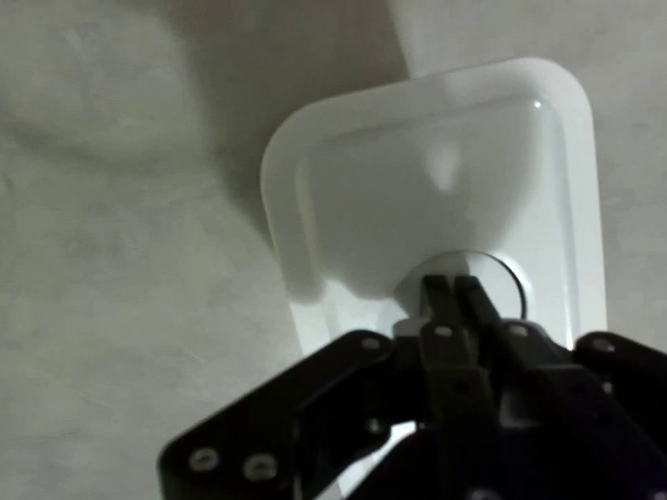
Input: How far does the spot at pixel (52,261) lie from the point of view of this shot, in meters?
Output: I'd estimate 0.309 meters.
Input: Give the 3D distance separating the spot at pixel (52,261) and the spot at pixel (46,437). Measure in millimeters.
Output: Approximately 120 millimeters.
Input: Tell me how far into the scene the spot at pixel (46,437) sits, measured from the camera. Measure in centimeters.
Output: Looks like 33.9 centimeters.
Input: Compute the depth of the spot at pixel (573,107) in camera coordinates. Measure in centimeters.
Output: Estimated at 15.6 centimeters.
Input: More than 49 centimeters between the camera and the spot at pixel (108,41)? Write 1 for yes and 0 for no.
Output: 0
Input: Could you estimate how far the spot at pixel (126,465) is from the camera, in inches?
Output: Close to 13.8 inches.
